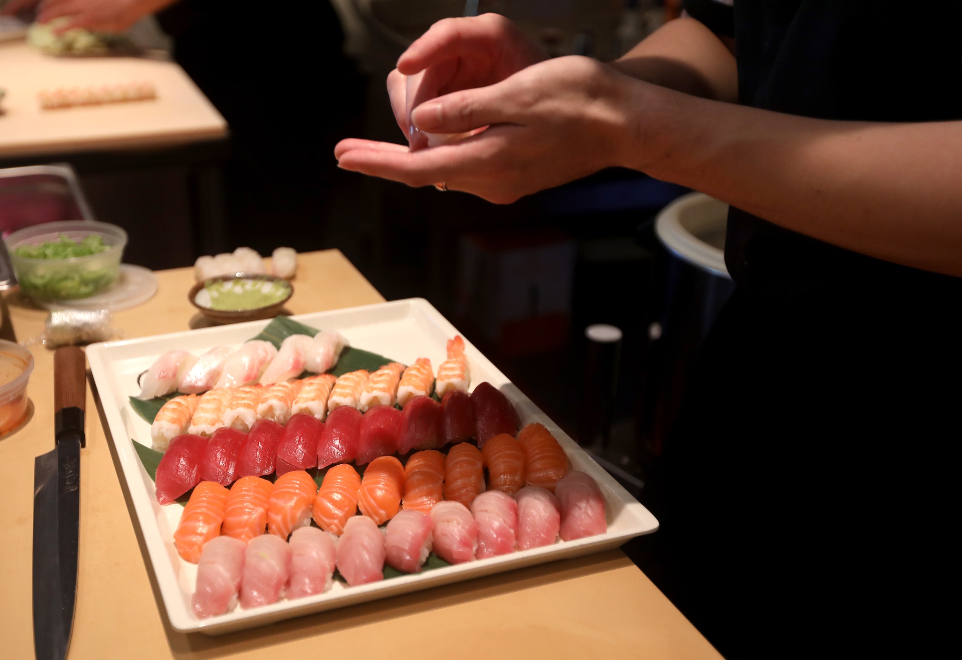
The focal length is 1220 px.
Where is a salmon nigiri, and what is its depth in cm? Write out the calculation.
Position in the image: (200, 519)
Endpoints: (184, 559), (216, 483)
Size in the image = sqrt((216 - 184)**2 + (559 - 483)**2) = 82 px
Actual size ~ 5.6 cm
Distance = focal length * actual size / size in the image = 1220 * 5.6 / 82 = 83.3 cm
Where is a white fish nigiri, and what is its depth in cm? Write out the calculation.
Position in the image: (218, 576)
Endpoints: (206, 618), (230, 537)
Size in the image = sqrt((230 - 206)**2 + (618 - 537)**2) = 84 px
Actual size ~ 5.3 cm
Distance = focal length * actual size / size in the image = 1220 * 5.3 / 84 = 77.0 cm
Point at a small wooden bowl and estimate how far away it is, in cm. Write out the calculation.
Position in the image: (241, 313)
Endpoints: (191, 302), (293, 295)
Size in the image = sqrt((293 - 191)**2 + (302 - 295)**2) = 102 px
Actual size ~ 9.5 cm
Distance = focal length * actual size / size in the image = 1220 * 9.5 / 102 = 113.6 cm
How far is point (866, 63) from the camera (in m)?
0.839
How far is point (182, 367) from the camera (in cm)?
100.8
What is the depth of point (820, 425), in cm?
92.0
